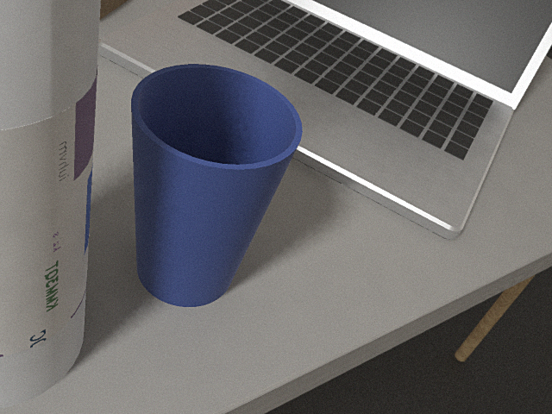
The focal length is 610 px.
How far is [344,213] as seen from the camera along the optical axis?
0.408 meters

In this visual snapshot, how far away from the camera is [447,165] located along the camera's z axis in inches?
17.99

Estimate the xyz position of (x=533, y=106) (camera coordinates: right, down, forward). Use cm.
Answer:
(24.5, -9.6, 58.6)

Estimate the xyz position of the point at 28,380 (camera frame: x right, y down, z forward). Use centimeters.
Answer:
(-10.4, 7.3, 25.8)

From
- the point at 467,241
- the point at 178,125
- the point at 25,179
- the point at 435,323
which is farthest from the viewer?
the point at 467,241

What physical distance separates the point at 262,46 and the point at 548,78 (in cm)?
32.0

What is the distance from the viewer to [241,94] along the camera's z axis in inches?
11.91

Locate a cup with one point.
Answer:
[198,196]

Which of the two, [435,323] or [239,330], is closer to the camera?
[239,330]

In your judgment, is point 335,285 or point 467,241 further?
point 467,241

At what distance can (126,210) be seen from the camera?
1.192 feet

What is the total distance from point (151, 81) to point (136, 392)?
0.468 ft

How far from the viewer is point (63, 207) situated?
20.6 cm

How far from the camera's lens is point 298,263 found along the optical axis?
1.200ft

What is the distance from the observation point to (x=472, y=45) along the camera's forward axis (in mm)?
554

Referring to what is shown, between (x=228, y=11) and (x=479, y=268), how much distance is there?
31.2cm

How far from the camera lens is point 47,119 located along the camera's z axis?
0.575 feet

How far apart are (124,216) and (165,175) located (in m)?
0.115
